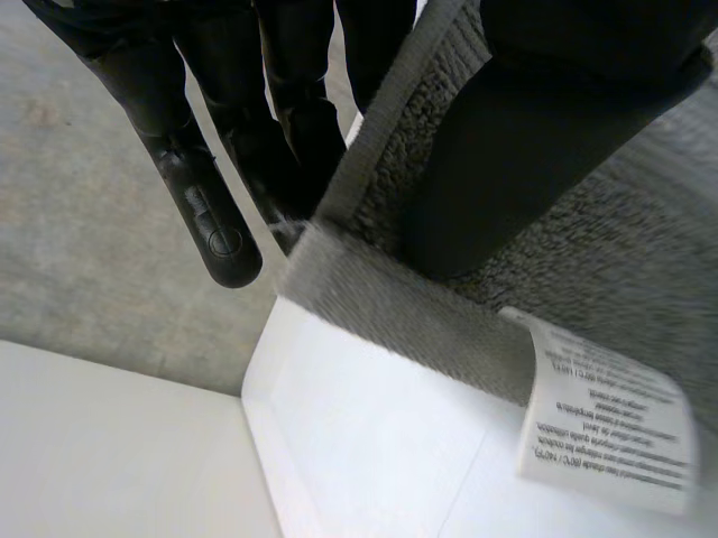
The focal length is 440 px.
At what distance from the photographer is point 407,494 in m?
0.342

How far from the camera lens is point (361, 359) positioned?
46.6cm

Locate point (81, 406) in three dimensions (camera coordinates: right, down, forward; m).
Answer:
(-0.350, 0.168, 0.548)

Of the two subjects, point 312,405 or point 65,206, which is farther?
point 65,206

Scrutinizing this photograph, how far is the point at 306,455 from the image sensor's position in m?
0.493

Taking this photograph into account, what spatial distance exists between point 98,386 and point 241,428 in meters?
0.210

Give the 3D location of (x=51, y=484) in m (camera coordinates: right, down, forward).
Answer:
(-0.292, 0.201, 0.413)

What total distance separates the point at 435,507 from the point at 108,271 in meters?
0.584

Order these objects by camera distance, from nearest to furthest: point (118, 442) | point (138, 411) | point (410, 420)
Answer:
point (410, 420)
point (118, 442)
point (138, 411)

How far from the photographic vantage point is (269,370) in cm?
68.1

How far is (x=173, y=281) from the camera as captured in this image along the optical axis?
70.3 cm

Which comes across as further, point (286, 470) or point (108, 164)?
point (108, 164)

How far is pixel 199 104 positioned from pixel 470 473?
2.023ft

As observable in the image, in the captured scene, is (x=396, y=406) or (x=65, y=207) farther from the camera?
(x=65, y=207)

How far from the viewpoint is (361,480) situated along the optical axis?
393 mm

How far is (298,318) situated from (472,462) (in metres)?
0.395

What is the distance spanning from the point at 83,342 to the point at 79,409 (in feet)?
0.537

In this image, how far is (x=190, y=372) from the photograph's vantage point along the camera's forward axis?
745 mm

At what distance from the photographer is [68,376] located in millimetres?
605

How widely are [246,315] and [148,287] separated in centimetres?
16.2

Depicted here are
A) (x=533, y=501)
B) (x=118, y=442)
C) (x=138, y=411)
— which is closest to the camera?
(x=533, y=501)

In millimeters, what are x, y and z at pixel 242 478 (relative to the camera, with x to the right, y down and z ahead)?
(-146, 256, 544)

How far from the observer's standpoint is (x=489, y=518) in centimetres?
28.0
